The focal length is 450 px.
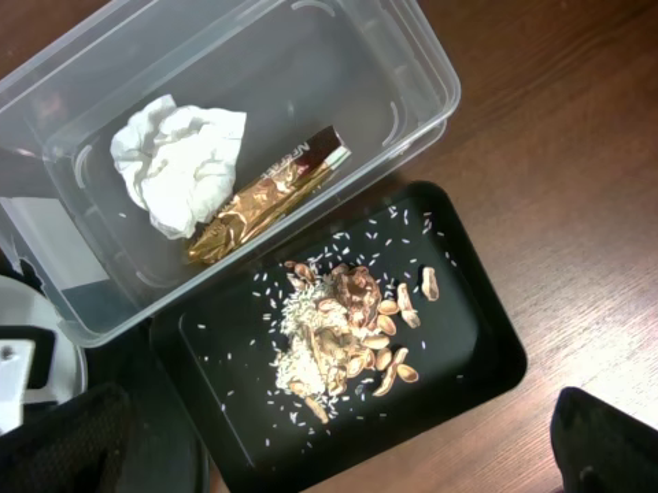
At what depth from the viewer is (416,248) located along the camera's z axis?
39.0 centimetres

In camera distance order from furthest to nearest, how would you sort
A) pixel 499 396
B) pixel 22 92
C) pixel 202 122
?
pixel 499 396
pixel 202 122
pixel 22 92

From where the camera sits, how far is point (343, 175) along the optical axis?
1.267 ft

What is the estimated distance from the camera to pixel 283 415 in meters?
0.401

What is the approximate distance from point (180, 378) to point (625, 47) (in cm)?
48.9

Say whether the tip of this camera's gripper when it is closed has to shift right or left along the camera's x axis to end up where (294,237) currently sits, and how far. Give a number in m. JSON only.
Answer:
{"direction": "left", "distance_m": 0.032}

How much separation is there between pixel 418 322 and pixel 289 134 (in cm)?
20.1

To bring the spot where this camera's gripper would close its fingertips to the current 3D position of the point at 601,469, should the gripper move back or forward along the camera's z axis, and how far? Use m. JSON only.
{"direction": "back", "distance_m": 0.018}

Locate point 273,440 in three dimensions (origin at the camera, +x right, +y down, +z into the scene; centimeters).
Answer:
(-5.0, 17.6, 40.3)

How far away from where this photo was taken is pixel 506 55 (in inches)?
15.15

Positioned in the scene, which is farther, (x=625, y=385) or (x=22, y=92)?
(x=625, y=385)

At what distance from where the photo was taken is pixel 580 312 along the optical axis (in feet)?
1.274

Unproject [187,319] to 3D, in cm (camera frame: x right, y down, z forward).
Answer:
(-12.7, 6.6, 40.2)

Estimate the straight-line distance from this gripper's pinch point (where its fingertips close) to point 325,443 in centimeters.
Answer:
33.7

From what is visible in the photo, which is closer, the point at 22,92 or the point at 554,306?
the point at 22,92

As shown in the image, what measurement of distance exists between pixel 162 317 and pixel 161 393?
7.8 centimetres

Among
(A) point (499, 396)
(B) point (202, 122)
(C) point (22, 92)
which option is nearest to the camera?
(C) point (22, 92)

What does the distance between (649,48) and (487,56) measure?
0.141 meters

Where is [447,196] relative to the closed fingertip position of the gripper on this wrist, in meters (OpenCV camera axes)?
(0.098, -0.076, 0.276)

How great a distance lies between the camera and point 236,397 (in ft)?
1.323

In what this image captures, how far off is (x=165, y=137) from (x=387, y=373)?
27.1cm

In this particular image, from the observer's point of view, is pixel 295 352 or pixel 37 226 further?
pixel 295 352

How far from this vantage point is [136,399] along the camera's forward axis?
0.409 metres

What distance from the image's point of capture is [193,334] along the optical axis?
0.403 metres

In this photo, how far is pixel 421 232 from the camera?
39.0cm

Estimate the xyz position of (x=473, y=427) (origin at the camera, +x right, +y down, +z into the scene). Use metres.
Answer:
(0.130, 0.164, 0.397)

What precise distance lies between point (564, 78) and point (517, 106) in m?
0.047
